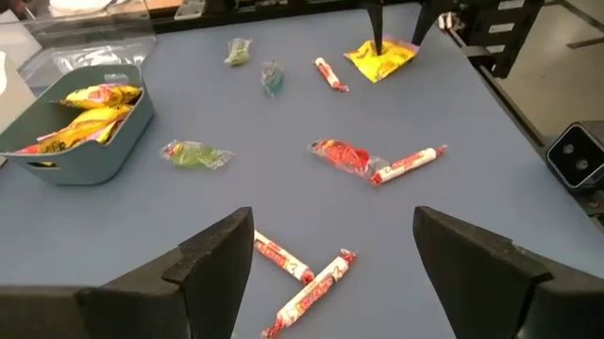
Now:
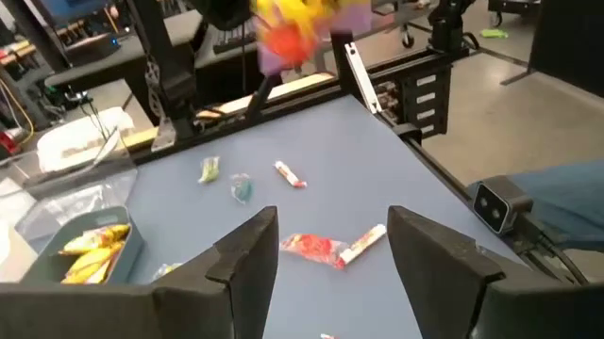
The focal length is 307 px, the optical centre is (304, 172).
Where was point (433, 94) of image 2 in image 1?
[511, 26]
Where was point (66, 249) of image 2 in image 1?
[69, 99]
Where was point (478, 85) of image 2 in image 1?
[541, 42]
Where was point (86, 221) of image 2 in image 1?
[93, 74]
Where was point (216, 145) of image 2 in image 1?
[251, 27]
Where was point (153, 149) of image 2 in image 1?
[176, 17]
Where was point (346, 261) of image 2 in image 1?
[384, 179]
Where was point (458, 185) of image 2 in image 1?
[529, 125]
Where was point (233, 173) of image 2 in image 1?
[266, 60]
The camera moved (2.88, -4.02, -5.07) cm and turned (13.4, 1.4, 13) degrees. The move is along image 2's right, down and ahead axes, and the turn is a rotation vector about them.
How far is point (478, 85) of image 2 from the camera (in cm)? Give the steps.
In image 1: (541, 42)
Lens distortion: small
Corrected for the turn = (541, 42) rotated by (-13.4, -1.4, -13) degrees = (487, 78)
Disparity in x = 487 - 478 = 9 px, too small to triangulate
Depth ≈ 221.6 cm
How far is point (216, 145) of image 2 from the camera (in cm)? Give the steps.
In image 1: (251, 27)
Lens distortion: small
Corrected for the turn = (251, 27) rotated by (-13.4, -1.4, -13) degrees = (226, 121)
Disparity in y = 121 - 145 = -24 px
Pixels from centre = 121 - 172 = -51 px
Depth = (focal length · move down - pixels from centre · move ahead) / disparity = (307 · (-4.02) - (-51) · (-5.07)) / (-24) = (-1234.14 - 258.57) / (-24) = -1492.71 / (-24) = 62.2 cm
